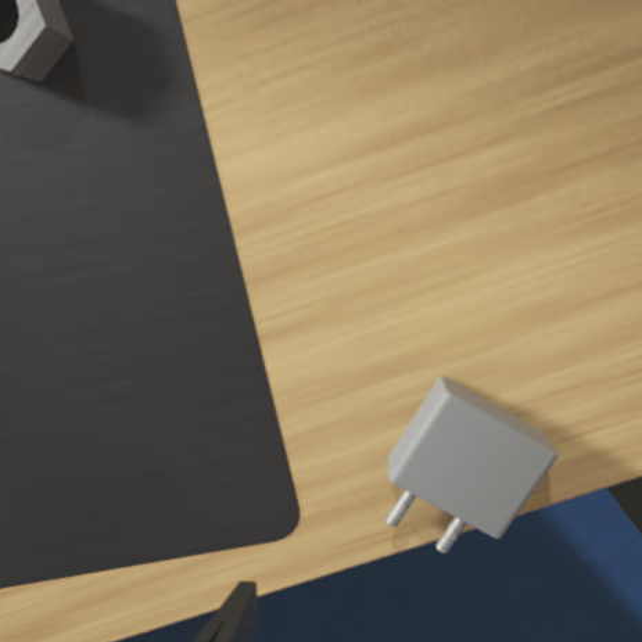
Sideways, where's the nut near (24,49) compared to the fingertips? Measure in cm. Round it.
It's 11 centimeters to the left.
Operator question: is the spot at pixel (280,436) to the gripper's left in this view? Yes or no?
Yes.
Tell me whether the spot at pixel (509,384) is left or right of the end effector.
Right, judging by the image.
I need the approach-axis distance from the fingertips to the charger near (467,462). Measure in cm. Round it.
Approx. 5 centimeters.
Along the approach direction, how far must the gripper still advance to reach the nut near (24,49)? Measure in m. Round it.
Around 0.04 meters to go.
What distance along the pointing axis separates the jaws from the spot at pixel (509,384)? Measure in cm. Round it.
Roughly 6 centimeters ahead of the tips.
